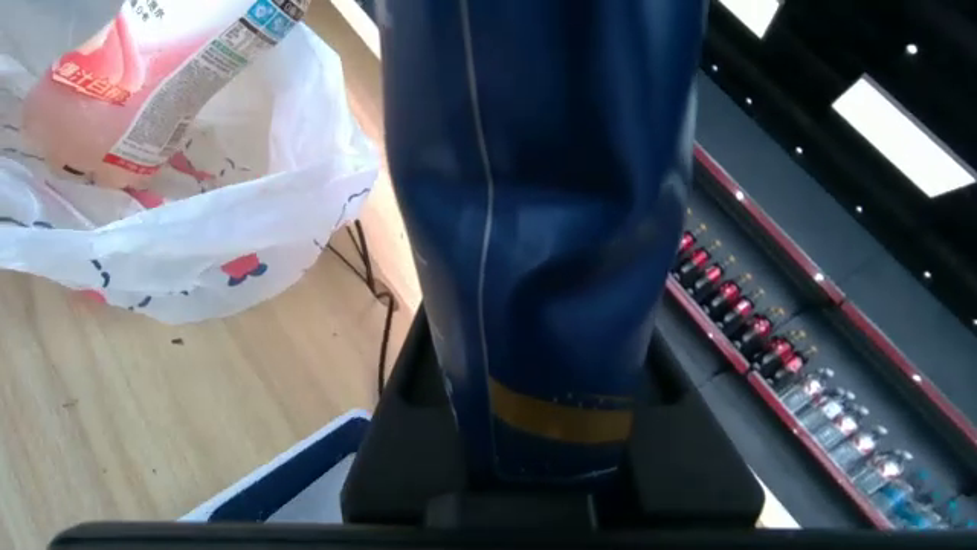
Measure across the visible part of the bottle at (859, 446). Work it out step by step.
Physical span: about 27.7 cm
Edge pixels: (836, 464), (884, 428)
Span in pixels = sqrt((884 - 836)^2 + (464 - 428)^2) = 60 px
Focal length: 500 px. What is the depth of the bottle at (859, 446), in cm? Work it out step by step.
Distance from the camera = focal length * physical span / span in pixels = 500 * 27.7 / 60 = 230.8 cm
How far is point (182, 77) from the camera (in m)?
0.26
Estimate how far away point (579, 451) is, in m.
0.07
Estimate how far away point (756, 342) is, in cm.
246.2
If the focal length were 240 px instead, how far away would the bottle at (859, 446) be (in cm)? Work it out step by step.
Distance from the camera = focal length * physical span / span in pixels = 240 * 27.7 / 60 = 110.8 cm
